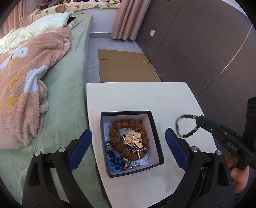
[INFO] straight-line distance the gold butterfly brooch at column 133, row 139 to the white bench at column 144, row 96: 6.0in
[INFO] measured depth of point column 139, row 25: 48.3in
[INFO] distance camera to the white bench at column 144, row 96: 12.0in
